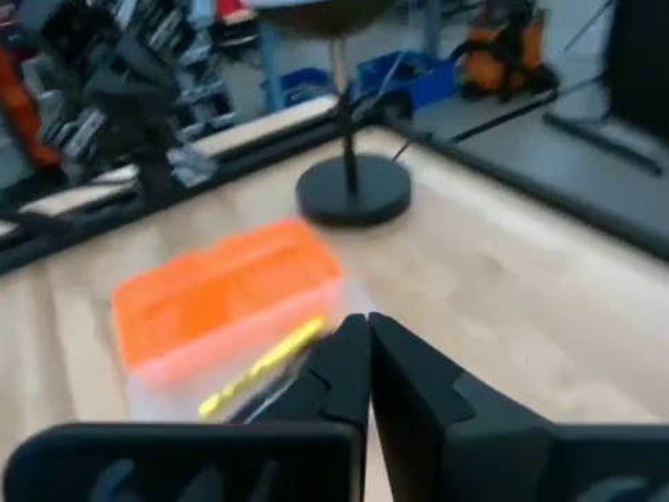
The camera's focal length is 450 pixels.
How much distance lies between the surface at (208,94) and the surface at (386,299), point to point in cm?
Taking depth into account, the surface at (208,94) and the surface at (386,299) are 210.7 cm apart.
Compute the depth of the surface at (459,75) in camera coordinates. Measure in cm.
Seen from the camera, the surface at (459,75) lies at a depth of 302.8 cm.
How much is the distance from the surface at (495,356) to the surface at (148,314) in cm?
The direct distance between the surface at (495,356) and the surface at (148,314) works out to 34.9 cm.
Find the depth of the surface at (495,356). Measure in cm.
Relative to the camera, the surface at (495,356) sits at a depth of 39.0 cm.
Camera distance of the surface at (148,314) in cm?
The distance from the camera to the surface at (148,314) comes out to 47.5 cm.
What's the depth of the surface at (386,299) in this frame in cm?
The distance from the camera to the surface at (386,299) comes out to 46.0 cm.
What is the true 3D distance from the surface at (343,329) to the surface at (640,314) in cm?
The vector from the surface at (343,329) to the surface at (640,314) has a length of 41.3 cm.
